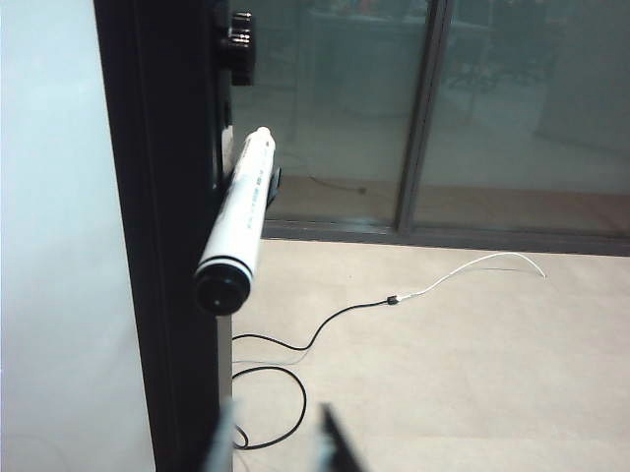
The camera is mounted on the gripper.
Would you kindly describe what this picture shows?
A white marker with a black end rests against the dark frame of a white panel, with black and white cables lying on a pale floor in front of dark-framed glass panels.
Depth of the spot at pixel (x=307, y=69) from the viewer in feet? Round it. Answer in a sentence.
The camera is separated from the spot at pixel (x=307, y=69) by 5 ft.
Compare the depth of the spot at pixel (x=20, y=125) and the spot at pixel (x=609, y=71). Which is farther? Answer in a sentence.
Given the spot at pixel (x=20, y=125) and the spot at pixel (x=609, y=71), the farther one from the lens is the spot at pixel (x=609, y=71).
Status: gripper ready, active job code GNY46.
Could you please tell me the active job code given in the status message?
The code is GNY46.
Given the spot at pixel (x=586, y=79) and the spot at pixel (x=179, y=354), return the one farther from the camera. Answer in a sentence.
Depth comparison of the spot at pixel (x=586, y=79) and the spot at pixel (x=179, y=354): the farther is the spot at pixel (x=586, y=79).
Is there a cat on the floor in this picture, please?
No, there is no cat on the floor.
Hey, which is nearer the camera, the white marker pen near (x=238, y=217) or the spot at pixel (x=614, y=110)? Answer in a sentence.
In the depth comparison of the white marker pen near (x=238, y=217) and the spot at pixel (x=614, y=110), the closer one is the white marker pen near (x=238, y=217).
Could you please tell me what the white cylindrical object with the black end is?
It appears to be a whiteboard marker.
